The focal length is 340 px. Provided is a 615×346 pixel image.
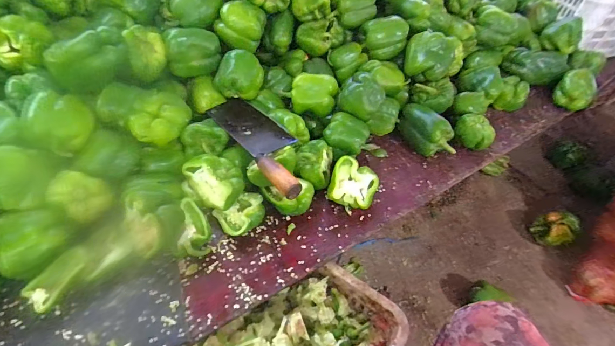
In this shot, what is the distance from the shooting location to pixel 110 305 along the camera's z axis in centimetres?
51.9

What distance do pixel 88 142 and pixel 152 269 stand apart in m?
0.230

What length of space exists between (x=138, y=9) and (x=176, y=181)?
36.6 cm

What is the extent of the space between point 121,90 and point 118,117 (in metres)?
0.049

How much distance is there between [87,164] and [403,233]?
0.817 meters

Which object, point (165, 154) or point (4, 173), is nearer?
point (4, 173)

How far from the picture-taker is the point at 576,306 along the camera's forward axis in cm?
86.4

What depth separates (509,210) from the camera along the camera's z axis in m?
1.091

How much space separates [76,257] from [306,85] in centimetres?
49.7

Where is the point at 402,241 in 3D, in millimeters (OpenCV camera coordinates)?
(273, 198, 991)

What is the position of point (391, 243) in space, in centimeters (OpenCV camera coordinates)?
(24.0, 20.1, 98.3)

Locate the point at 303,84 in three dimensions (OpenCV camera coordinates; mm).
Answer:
(-7, -181, 701)

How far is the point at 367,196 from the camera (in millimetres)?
638

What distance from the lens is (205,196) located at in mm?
602

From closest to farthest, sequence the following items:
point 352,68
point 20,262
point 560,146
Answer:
point 20,262 < point 352,68 < point 560,146

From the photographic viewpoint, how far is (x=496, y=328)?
1.211ft

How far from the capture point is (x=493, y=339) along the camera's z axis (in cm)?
36.1

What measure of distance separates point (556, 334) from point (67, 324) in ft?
3.409

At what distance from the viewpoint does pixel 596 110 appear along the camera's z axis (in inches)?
66.27

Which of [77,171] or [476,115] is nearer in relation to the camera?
[77,171]

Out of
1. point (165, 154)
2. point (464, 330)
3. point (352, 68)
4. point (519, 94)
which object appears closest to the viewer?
point (464, 330)

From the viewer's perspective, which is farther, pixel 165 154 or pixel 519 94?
pixel 519 94

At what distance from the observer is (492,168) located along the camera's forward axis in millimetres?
1197
